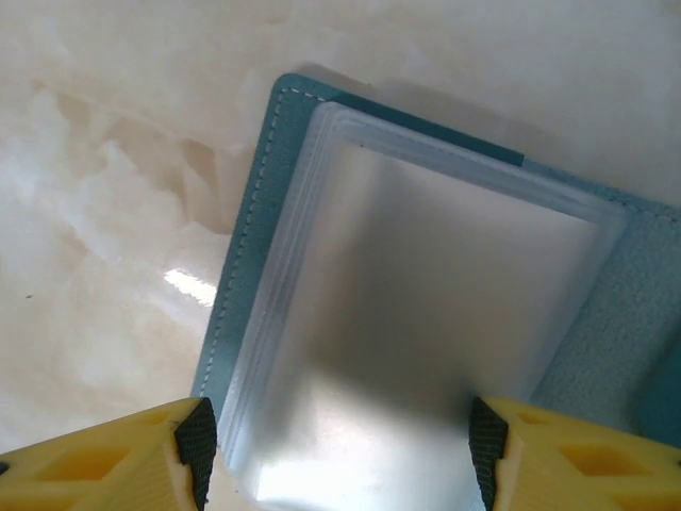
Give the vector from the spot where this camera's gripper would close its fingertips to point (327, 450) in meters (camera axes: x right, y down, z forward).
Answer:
(-0.004, 0.012, 0.009)

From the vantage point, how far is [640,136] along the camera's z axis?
9.0cm

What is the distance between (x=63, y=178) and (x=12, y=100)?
0.023m

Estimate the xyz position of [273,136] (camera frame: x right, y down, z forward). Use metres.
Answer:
(-0.016, -0.029, 0.099)

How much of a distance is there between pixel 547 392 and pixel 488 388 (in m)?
0.016

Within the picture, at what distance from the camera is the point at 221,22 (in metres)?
0.098

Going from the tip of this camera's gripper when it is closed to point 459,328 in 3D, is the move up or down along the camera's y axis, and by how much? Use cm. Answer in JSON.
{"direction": "up", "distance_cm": 2.0}

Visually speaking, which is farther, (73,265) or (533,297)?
(73,265)

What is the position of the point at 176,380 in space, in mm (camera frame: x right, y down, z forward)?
(-49, 36, 125)

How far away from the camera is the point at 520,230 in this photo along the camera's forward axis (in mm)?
87

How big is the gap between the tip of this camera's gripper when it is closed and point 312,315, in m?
0.024

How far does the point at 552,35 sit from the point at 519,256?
0.047m

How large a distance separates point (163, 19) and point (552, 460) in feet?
0.399

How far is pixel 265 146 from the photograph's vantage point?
0.100 m

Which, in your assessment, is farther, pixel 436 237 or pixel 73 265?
pixel 73 265

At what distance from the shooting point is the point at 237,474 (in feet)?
0.359

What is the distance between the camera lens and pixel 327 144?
0.091 metres

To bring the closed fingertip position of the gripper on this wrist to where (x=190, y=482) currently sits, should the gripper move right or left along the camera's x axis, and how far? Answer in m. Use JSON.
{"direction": "left", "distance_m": 0.030}

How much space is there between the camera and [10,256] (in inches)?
4.87

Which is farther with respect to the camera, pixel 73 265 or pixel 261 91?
pixel 73 265

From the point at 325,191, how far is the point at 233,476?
7.9 cm

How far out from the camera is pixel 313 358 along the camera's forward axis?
9.8cm

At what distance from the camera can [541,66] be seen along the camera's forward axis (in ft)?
0.294

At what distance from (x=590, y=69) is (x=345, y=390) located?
0.089 m

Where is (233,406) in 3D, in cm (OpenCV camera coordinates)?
(-2.8, 3.9, 11.1)
